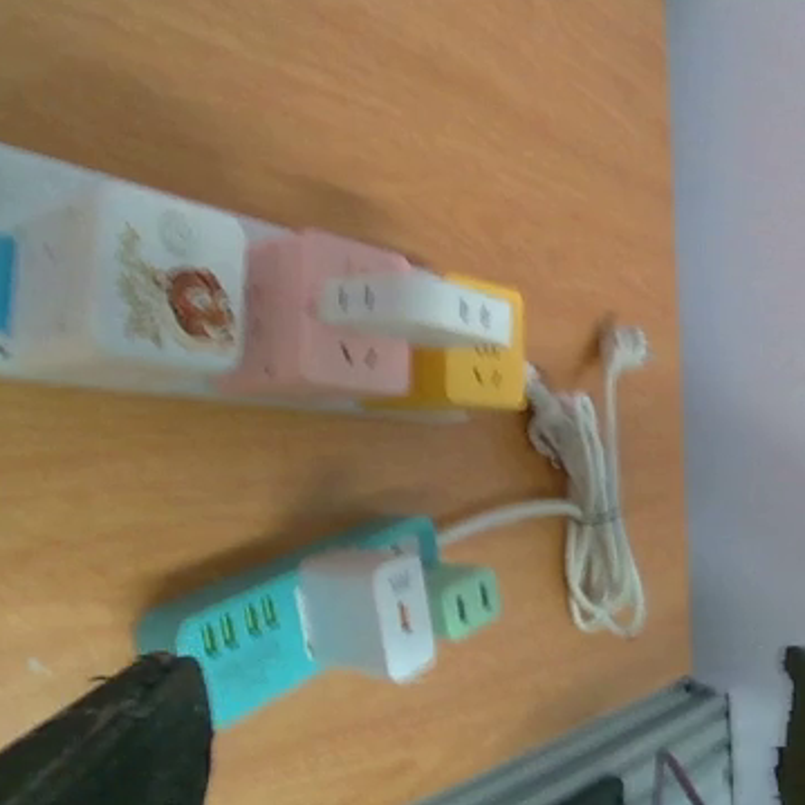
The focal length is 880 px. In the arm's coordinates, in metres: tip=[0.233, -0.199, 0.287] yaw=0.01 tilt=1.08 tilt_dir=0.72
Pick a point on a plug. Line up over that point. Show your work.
Plug: at (463, 593)
Where the gripper would land: left of the picture
Error right in the picture ~ 0.251 m
Error up in the picture ~ -0.009 m
Picture right, in the arm's axes = (cos(yaw), sin(yaw)) = (cos(0.01), sin(0.01)) = (1.000, 0.010)
Picture up, in the arm's axes = (-sin(yaw), cos(yaw)) = (-0.010, 1.000)
Move = error right * picture right + error up * picture up = 0.251 * (1.000, 0.010) + (-0.009) * (-0.010, 1.000) = (0.251, -0.006) m
Goal = tip + move = (0.233, -0.199) + (0.251, -0.006) = (0.484, -0.205) m
Length of the move = sqrt(0.251**2 + (-0.006)**2) = 0.251 m
Lined up already (within 0.02 m)? 0.251 >= 0.02, so no
